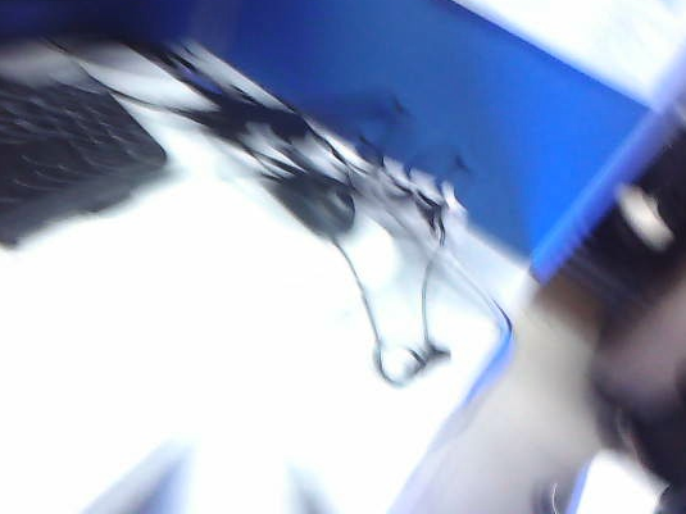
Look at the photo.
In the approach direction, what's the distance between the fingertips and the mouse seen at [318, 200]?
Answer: approximately 41.0 cm
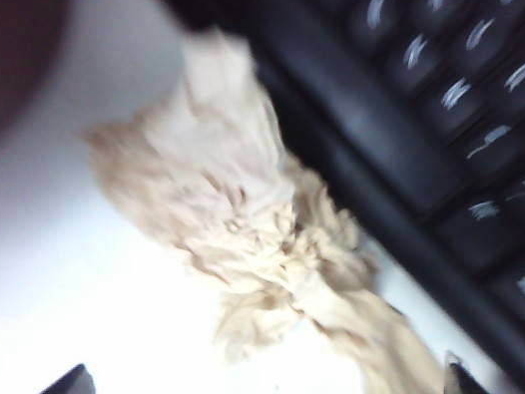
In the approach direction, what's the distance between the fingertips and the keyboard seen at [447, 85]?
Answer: approximately 9.0 cm
